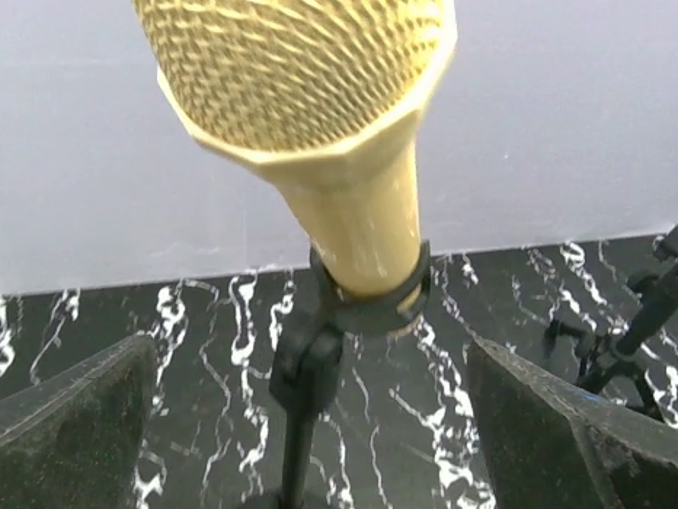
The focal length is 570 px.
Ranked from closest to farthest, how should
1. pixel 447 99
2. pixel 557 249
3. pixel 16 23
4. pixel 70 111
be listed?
pixel 16 23 → pixel 70 111 → pixel 447 99 → pixel 557 249

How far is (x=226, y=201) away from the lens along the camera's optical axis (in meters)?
0.528

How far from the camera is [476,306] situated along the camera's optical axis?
597mm

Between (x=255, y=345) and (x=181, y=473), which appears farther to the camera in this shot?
(x=255, y=345)

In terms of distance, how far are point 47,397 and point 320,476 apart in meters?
0.392

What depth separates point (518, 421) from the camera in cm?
11.5

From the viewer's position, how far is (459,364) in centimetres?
54.4

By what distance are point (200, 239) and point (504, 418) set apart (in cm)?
46.4

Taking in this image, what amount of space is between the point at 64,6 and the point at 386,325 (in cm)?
32.8

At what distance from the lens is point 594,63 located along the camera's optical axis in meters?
0.516

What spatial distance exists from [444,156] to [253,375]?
27.2 cm

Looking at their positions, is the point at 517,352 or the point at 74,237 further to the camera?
the point at 517,352

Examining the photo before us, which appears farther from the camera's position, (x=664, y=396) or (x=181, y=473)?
(x=664, y=396)

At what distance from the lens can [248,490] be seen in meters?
0.439

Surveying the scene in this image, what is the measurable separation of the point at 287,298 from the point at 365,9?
50.8 cm

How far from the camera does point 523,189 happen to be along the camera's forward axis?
0.607 meters

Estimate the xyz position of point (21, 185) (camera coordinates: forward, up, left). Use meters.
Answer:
(0.466, 0.058, 0.265)

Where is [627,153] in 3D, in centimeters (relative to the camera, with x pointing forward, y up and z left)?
(60.7, 10.5, -30.1)

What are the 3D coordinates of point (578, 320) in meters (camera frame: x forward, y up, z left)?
(0.598, -0.069, -0.249)

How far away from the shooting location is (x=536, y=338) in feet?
1.889

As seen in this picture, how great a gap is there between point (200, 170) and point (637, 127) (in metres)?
0.432

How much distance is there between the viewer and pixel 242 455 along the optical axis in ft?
1.504

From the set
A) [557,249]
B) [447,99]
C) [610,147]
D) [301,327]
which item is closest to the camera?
[301,327]
